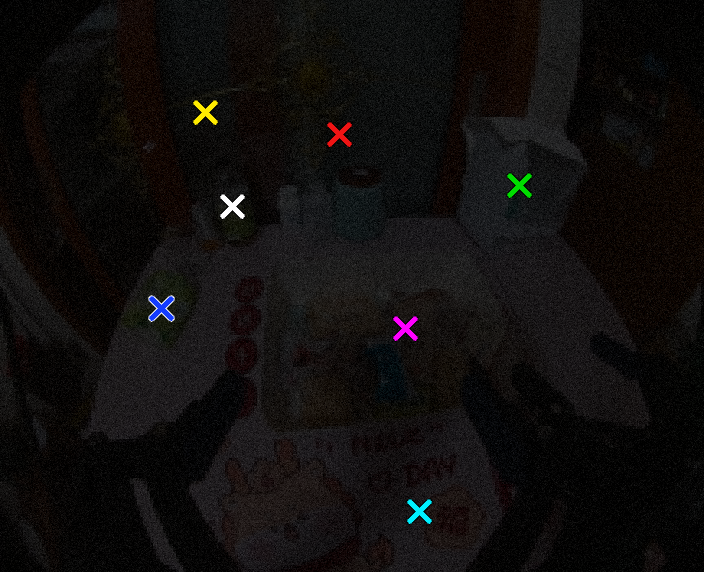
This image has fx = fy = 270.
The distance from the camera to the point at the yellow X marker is 39 cm.
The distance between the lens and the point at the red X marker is 48 cm.
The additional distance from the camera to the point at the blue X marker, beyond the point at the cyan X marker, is 14 cm.
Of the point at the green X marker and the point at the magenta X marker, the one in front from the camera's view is the point at the magenta X marker.
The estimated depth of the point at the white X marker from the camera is 46 cm.
